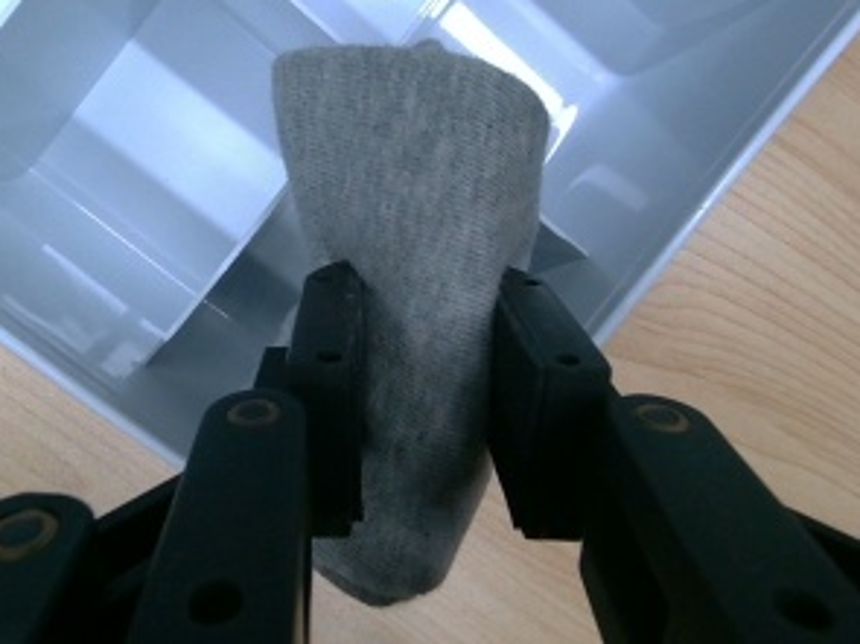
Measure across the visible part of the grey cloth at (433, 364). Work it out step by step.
True span ≈ 7.4 cm
Edges: (405, 49), (451, 563)
Apparent span = √((451 − 405)² + (563 − 49)²) = 516 px
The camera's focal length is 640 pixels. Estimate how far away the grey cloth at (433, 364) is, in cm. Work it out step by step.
Depth = focal length × true span / apparent span = 640 × 7.4 / 516 = 9.2 cm
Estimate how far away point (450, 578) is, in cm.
20.3
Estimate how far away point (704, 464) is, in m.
0.062
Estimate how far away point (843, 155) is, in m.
0.200
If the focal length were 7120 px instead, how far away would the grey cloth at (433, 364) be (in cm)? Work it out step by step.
Depth = focal length × true span / apparent span = 7120 × 7.4 / 516 = 102.1 cm
